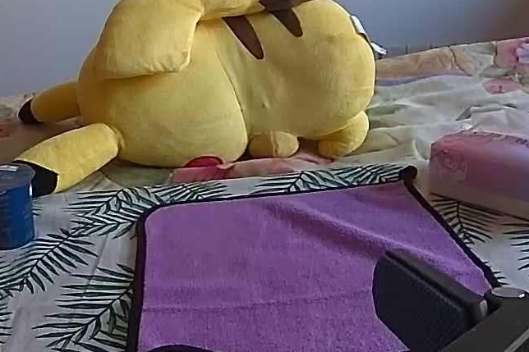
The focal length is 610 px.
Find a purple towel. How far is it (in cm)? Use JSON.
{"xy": [291, 267], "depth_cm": 48.0}
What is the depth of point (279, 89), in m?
0.741
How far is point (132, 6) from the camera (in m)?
0.726
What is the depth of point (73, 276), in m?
0.498
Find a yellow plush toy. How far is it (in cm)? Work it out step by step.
Location: (225, 79)
Opposite edges: (77, 78), (376, 73)
Span in the image = √((376 - 77)² + (78 - 73)²) = 299 px
True span ≈ 37.5 cm
Distance = focal length · true span / span in the image = 610 · 37.5 / 299 = 76.5 cm
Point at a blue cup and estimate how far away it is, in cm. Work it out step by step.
Location: (3, 206)
Opposite edges: (0, 165), (0, 249)
Span in the image = 249 - 165 = 84 px
True span ≈ 8.0 cm
Distance = focal length · true span / span in the image = 610 · 8.0 / 84 = 58.1 cm
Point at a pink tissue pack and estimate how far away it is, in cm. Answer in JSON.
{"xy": [508, 173], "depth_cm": 51.3}
